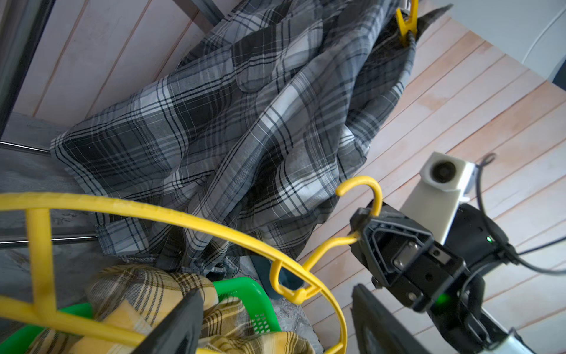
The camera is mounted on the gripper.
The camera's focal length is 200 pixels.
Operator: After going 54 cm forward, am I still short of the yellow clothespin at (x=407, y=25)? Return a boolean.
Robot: false
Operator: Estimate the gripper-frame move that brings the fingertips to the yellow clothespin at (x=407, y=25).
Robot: 0.163 m right, 0.140 m up, 0.242 m forward
